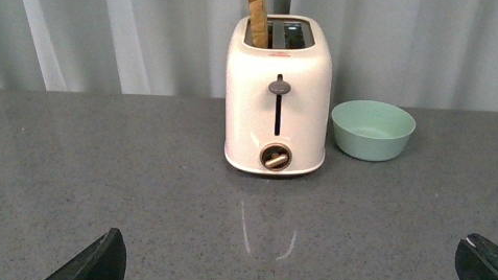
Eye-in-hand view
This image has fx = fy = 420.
How far are you from the cream toaster at (279,94)? Measure from the fingertips. I need it in centimeters.
=> 38.2
